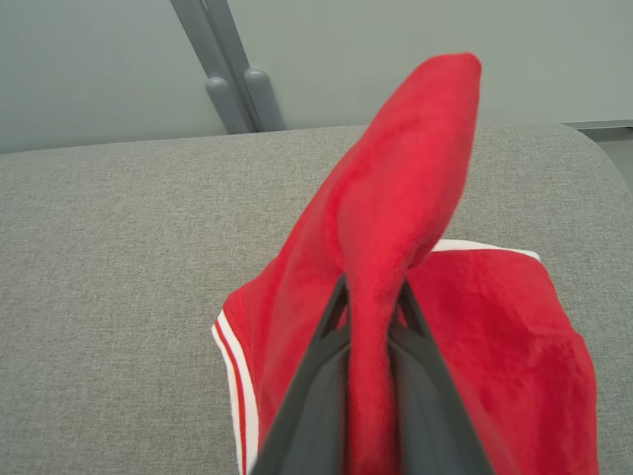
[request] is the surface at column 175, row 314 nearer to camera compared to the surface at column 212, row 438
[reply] No.
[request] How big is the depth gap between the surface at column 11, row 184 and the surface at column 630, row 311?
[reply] ~143 millimetres.
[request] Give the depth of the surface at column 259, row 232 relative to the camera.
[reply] ~301 millimetres.
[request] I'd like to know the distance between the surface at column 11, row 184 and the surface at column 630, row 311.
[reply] ~515 millimetres.
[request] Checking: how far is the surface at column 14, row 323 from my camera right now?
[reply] ~292 millimetres.
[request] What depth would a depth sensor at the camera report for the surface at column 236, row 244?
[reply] ~298 millimetres.
